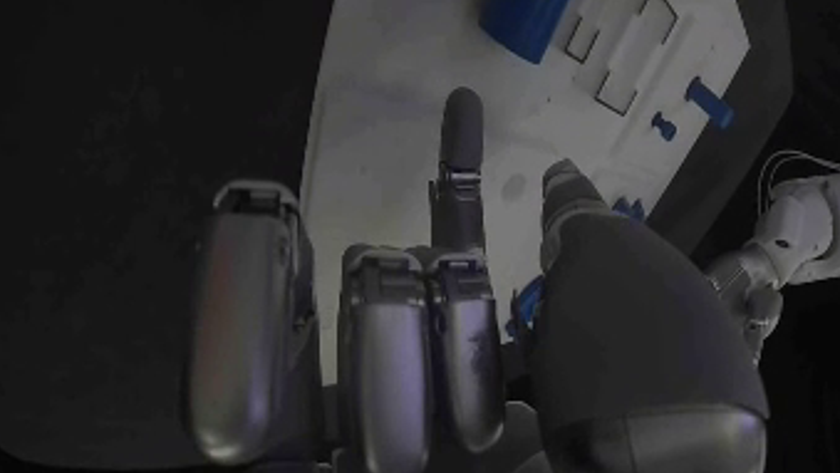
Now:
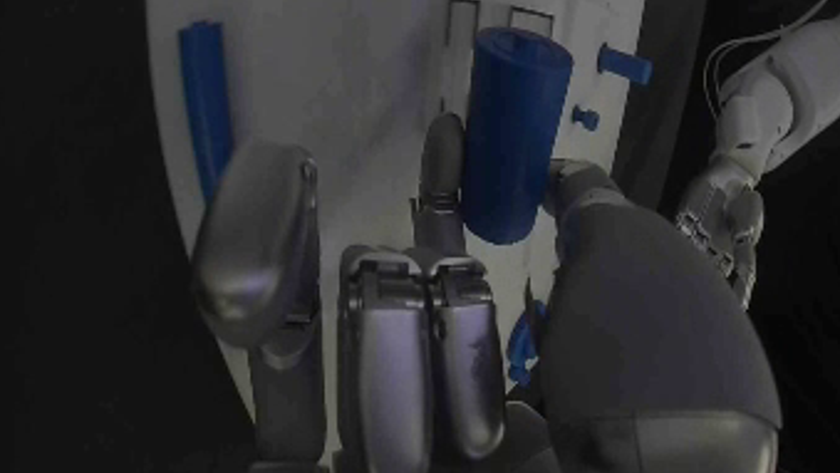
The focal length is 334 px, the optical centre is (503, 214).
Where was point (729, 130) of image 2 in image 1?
[773, 223]
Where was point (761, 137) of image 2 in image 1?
[799, 244]
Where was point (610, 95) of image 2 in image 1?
[690, 120]
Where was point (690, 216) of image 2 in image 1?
[713, 283]
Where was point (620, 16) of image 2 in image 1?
[718, 63]
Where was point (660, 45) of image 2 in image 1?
[736, 117]
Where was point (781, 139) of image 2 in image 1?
[814, 259]
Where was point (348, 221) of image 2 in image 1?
[467, 63]
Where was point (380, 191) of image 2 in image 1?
[501, 59]
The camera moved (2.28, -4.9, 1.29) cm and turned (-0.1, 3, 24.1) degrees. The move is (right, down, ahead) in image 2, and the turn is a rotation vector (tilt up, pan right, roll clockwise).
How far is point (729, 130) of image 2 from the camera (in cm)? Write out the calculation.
Match in image 1: (773, 223)
Lens distortion: too large to triangulate
Depth ≈ 34.9 cm
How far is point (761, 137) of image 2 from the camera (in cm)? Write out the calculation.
Match in image 1: (799, 244)
Lens distortion: too large to triangulate
Depth ≈ 33.1 cm
